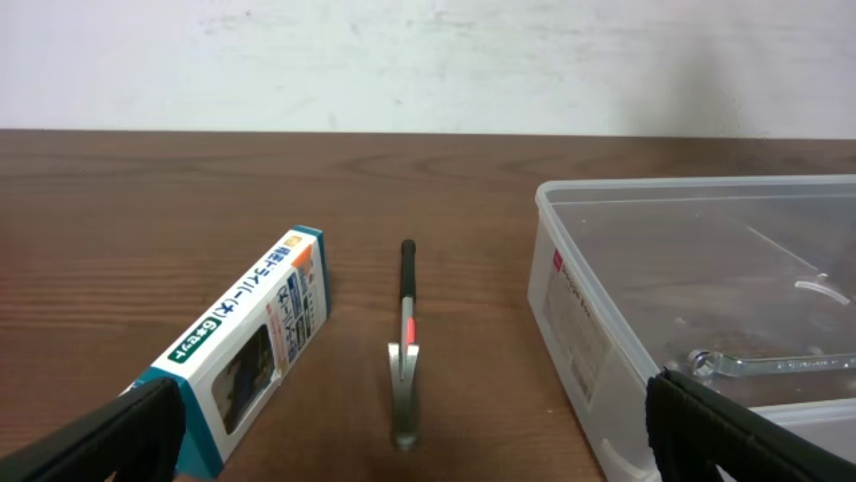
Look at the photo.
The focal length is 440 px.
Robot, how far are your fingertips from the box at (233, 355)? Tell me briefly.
approx 16.0 centimetres
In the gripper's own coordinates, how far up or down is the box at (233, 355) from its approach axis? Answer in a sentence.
You'd move 7.5 centimetres down.
